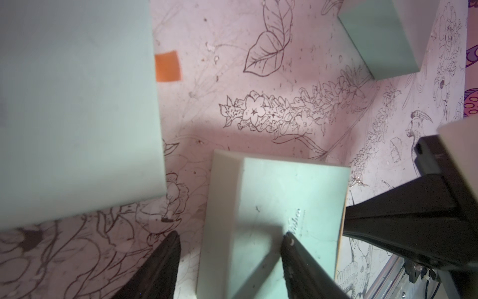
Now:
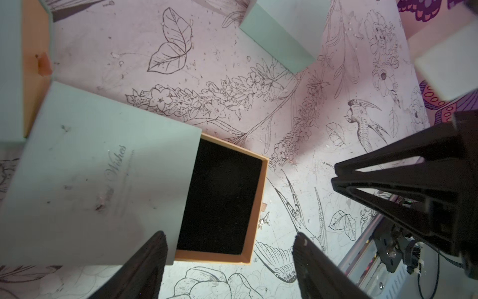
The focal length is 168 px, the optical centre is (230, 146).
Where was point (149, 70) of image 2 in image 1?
[245, 71]
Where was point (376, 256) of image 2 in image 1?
[402, 268]
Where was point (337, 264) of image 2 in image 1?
[375, 278]
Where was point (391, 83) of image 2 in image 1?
[446, 92]
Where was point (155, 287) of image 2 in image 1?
on the gripper
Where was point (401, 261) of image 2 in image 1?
[420, 271]
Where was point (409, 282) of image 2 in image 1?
[420, 287]
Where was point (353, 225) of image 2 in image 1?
hidden
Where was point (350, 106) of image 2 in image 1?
[412, 118]
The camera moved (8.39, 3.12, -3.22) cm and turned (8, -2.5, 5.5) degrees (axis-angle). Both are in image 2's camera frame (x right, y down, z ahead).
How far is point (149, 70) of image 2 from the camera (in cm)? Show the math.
Same point in image 1: (245, 71)
Lens distortion: small
Without the rotation = (245, 71) rotated by (-8, 2.5, -5.5) degrees = (246, 96)
Shift in x = 246 - 149 = 97 px
Pixels from centre = 246 - 230 = 16 px
Depth = (focal length * move right - pixels from centre * move ahead) / shift = (168 * 8.39 - 16 * (-3.22)) / 97 = (1409.52 - (-51.52)) / 97 = 1461.04 / 97 = 15.1 cm
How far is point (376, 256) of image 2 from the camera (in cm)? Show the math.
Same point in image 1: (402, 268)
Lens distortion: small, but non-square pixels can throw off triangulation
Depth ~ 27.4 cm
